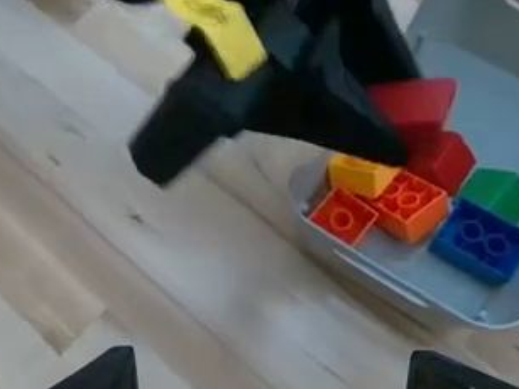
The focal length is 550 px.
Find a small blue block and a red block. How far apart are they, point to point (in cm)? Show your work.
Small blue block: at (479, 242), depth ≈ 32.7 cm
Red block: at (442, 163), depth ≈ 34.1 cm
Difference across the image ≈ 5.3 cm
Depth difference = 34.1 - 32.7 = 1.4 cm
Total distance = sqrt(difference across the image^2 + depth difference^2) = sqrt(5.3^2 + 1.4^2) = 5.5 cm
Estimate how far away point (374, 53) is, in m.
0.247
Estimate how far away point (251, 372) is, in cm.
34.6
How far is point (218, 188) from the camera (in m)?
0.378
